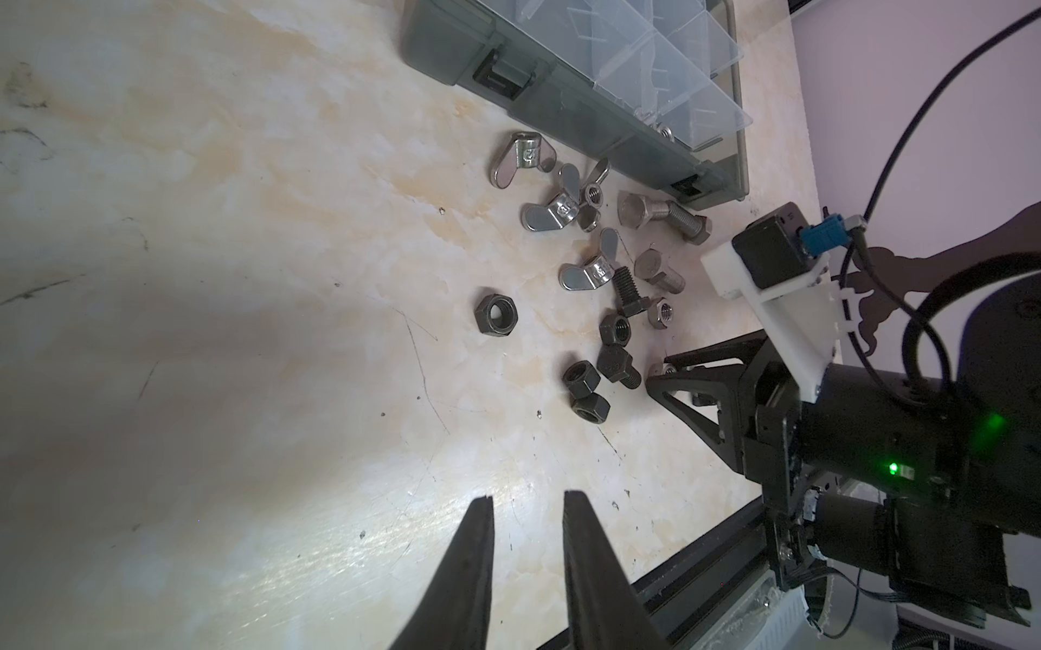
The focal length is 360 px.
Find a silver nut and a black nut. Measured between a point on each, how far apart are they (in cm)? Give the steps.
Silver nut: pixel (659, 312), depth: about 28.6 cm
Black nut: pixel (496, 326), depth: about 20.5 cm
Difference in the image plane: about 12.2 cm
Depth difference = 28.6 - 20.5 = 8.1 cm
Straight-line distance = sqrt(difference in the image plane^2 + depth difference^2) = sqrt(12.2^2 + 8.1^2) = 14.6 cm
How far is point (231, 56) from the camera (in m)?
0.15
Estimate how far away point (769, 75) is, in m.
0.54
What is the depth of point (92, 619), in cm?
11.2
